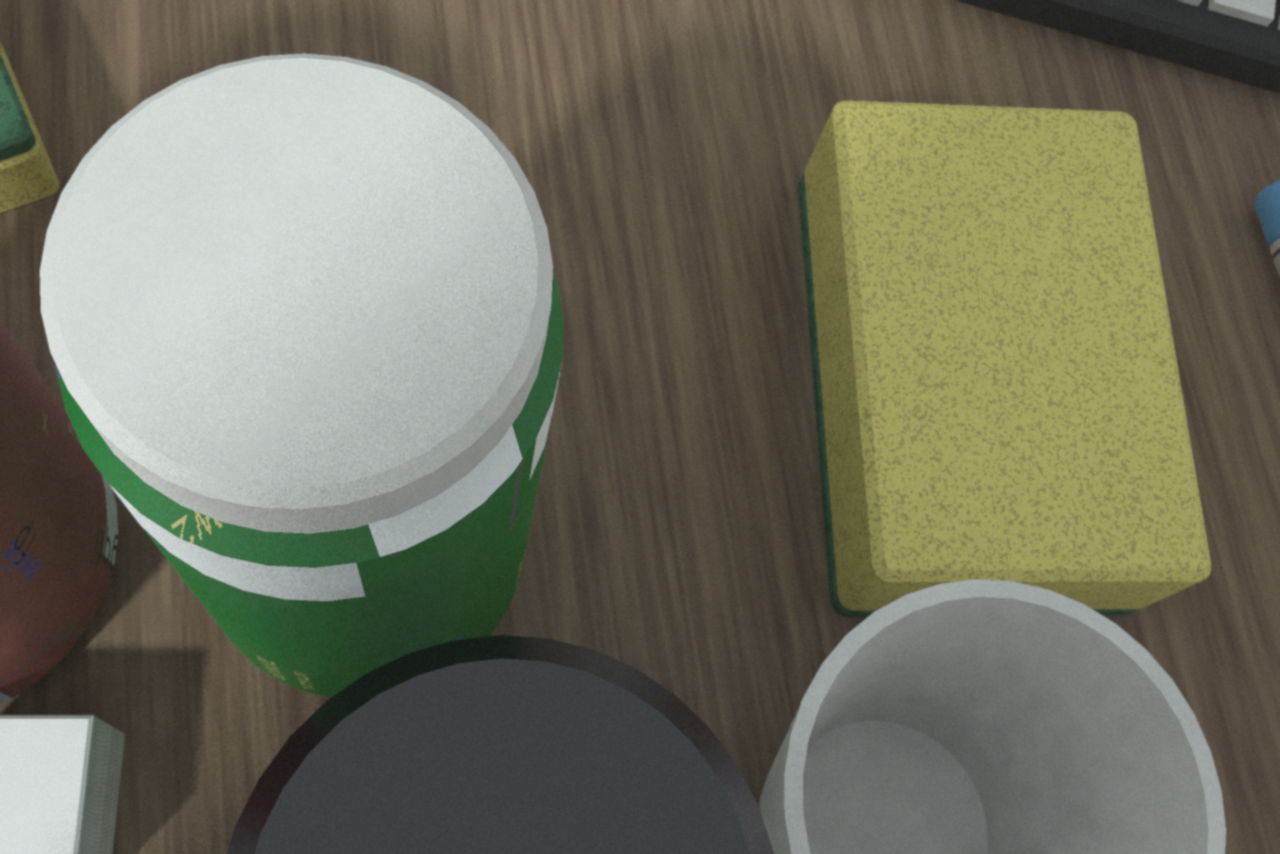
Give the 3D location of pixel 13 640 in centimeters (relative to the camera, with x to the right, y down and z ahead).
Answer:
(-11.4, 3.9, 25.8)

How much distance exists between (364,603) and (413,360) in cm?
5.0

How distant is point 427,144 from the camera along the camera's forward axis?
18.4cm

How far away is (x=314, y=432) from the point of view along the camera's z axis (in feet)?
0.554

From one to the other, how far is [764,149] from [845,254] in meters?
0.058

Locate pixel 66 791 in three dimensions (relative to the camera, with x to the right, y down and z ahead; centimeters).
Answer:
(-10.4, 6.6, 25.6)

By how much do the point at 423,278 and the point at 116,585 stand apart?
0.506 feet

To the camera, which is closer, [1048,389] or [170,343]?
[170,343]

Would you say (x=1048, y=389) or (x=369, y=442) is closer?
(x=369, y=442)

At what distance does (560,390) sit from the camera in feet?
1.061

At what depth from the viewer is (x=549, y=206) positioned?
0.339 metres

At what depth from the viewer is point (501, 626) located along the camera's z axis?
0.997ft

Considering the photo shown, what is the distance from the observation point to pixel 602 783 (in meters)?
0.188

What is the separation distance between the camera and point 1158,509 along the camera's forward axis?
11.47 inches

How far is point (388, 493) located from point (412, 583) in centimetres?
3.8

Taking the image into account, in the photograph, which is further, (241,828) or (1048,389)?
(1048,389)

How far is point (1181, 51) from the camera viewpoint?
1.209ft
